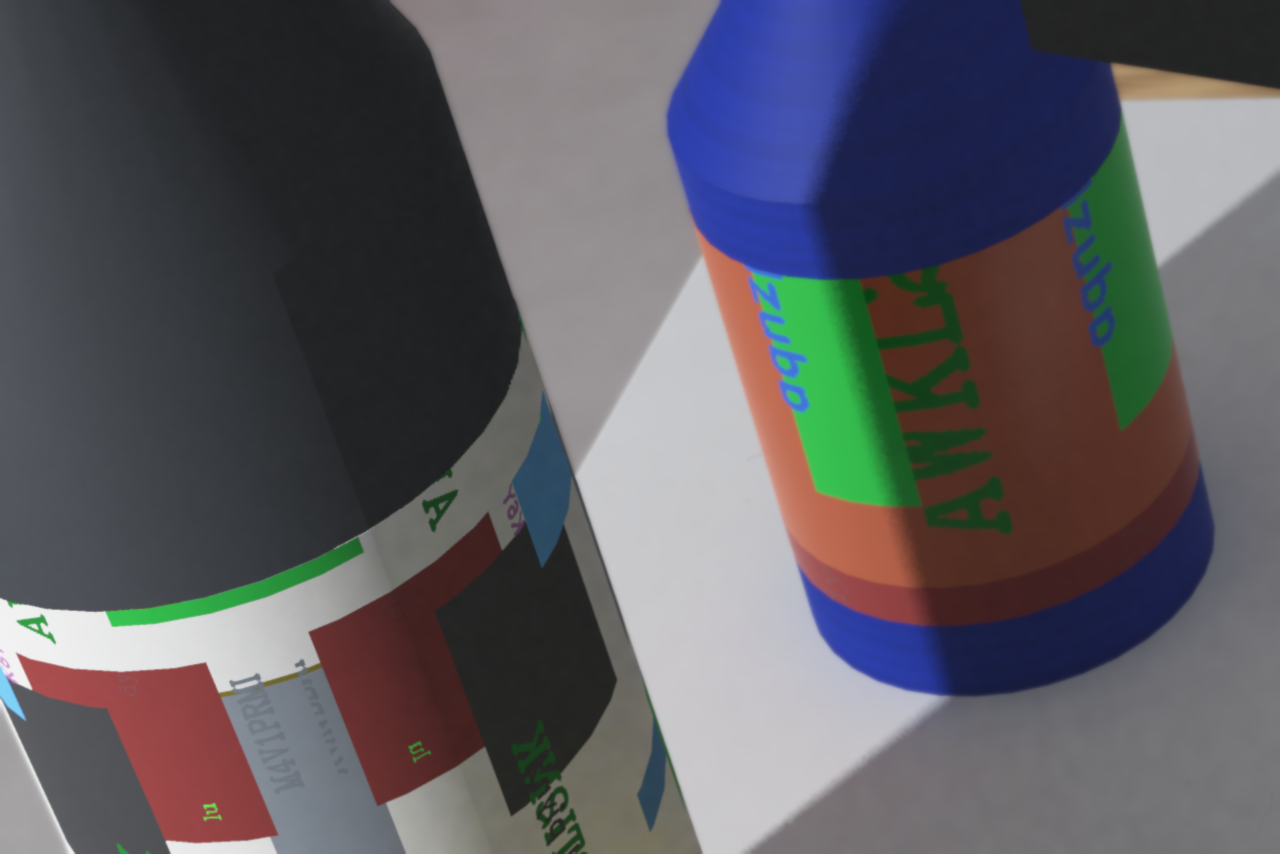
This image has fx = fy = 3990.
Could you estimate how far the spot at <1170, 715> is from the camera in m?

about 0.620 m

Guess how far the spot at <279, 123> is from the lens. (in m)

about 0.432 m

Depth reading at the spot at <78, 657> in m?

about 0.458 m

